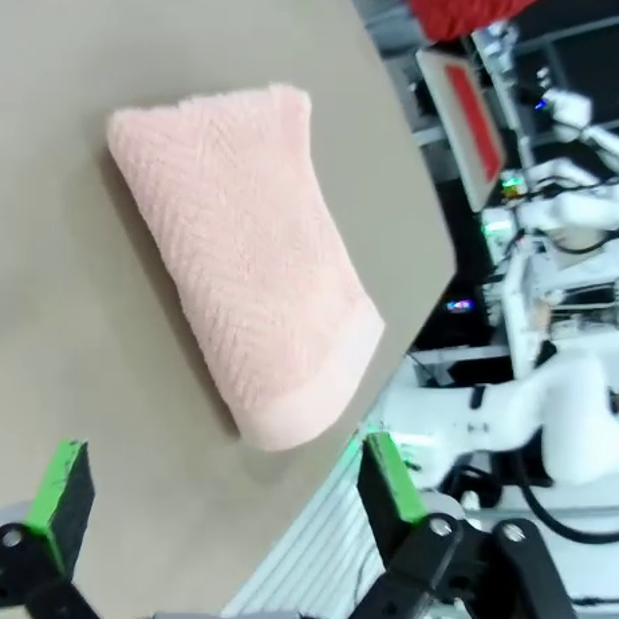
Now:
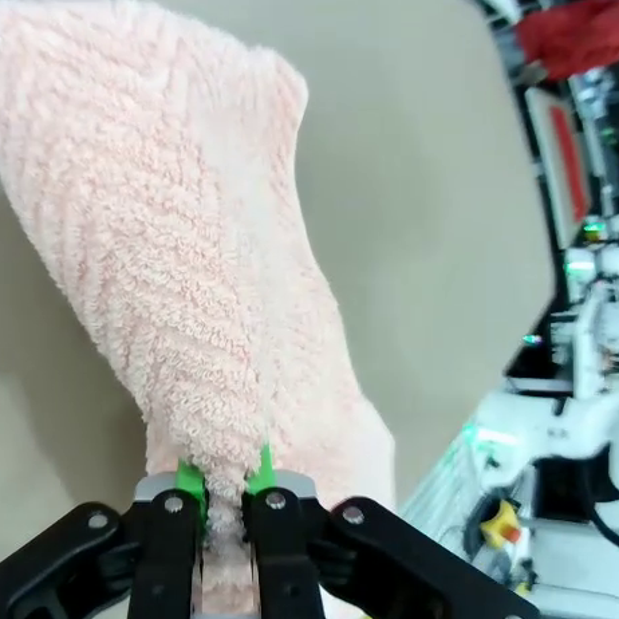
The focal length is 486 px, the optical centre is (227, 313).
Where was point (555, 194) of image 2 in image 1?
[460, 158]
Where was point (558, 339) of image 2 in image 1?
[491, 300]
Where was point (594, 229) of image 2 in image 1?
[511, 184]
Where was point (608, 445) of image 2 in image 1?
[540, 430]
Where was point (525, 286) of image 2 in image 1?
[413, 273]
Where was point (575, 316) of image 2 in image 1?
[503, 276]
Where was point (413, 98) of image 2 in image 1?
[211, 92]
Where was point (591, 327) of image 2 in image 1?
[520, 287]
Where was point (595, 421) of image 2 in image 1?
[522, 406]
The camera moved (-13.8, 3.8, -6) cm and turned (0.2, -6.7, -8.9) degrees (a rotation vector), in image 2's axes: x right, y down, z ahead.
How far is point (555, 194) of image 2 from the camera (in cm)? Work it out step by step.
In image 1: (460, 158)
Lens distortion: too large to triangulate
Estimated depth: about 140.1 cm
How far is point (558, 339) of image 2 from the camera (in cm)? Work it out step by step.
In image 1: (491, 300)
Lens distortion: too large to triangulate
Estimated depth: about 205.6 cm
